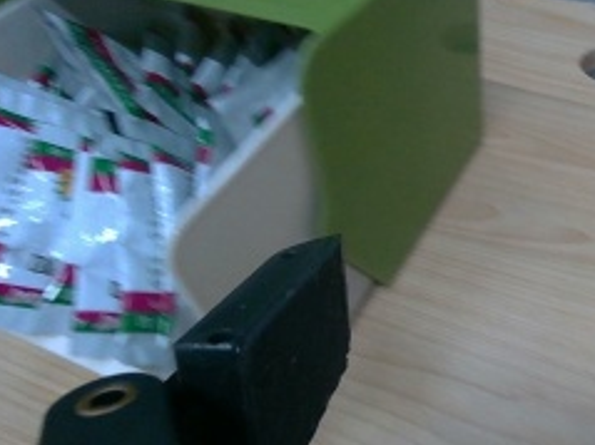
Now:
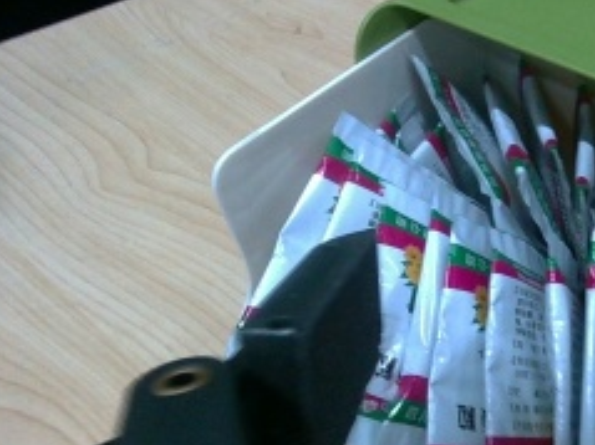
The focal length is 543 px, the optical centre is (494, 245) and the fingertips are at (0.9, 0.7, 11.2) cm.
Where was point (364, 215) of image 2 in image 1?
[15, 150]
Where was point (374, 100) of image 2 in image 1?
[14, 54]
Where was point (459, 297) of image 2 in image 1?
[107, 197]
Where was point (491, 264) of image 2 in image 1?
[120, 164]
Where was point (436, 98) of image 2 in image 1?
[77, 45]
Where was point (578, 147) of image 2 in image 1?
[202, 64]
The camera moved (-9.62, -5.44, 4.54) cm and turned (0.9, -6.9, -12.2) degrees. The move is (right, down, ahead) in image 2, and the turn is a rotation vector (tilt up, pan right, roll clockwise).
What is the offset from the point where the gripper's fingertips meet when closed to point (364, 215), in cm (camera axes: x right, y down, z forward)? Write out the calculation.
Same point in image 1: (15, 150)
Lens distortion: small
Corrected for the turn = (15, 150) rotated by (-0.9, 6.9, 12.2) degrees = (148, 83)
Disparity in x = 148 - 364 = -216 px
Pixels from centre = 148 - 494 = -346 px
Depth = (focal length · move right - pixels from centre · move ahead) / disparity = (543 · (-9.62) - (-346) · 4.54) / (-216) = (-5223.66 - (-1570.84)) / (-216) = -3652.82 / (-216) = 16.9 cm
Right of the camera = (x - centre x) · depth / focal length = (364 - 494) · 16.9 / 543 = -4.0 cm
Down from the camera = (y - centre y) · depth / focal length = (215 - 245) · 16.9 / 543 = -0.9 cm
Offset = (right, down, depth) - fingertips = (-4.0, -0.9, 16.9) - (0.9, 0.7, 11.2) = (-4.9, -1.6, 5.7) cm
Would closing now pinch that exact spot? no
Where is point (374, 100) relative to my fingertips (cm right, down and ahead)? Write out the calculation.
Same point in image 1: (14, 54)
Lens distortion: small
Corrected for the turn = (14, 54) rotated by (-0.9, 6.9, 12.2) degrees = (166, -2)
Disparity in x = 166 - 374 = -208 px
Pixels from centre = 166 - 494 = -328 px
Depth = (focal length · move right - pixels from centre · move ahead) / disparity = (543 · (-9.62) - (-328) · 4.54) / (-208) = (-5223.66 - (-1489.12)) / (-208) = -3734.54 / (-208) = 18.0 cm
Right of the camera = (x - centre x) · depth / focal length = (374 - 494) · 18.0 / 543 = -4.0 cm
Down from the camera = (y - centre y) · depth / focal length = (100 - 245) · 18.0 / 543 = -4.8 cm
Offset = (right, down, depth) - fingertips = (-4.0, -4.8, 18.0) - (0.9, 0.7, 11.2) = (-4.9, -5.5, 6.8) cm
Would closing now pinch that exact spot? no
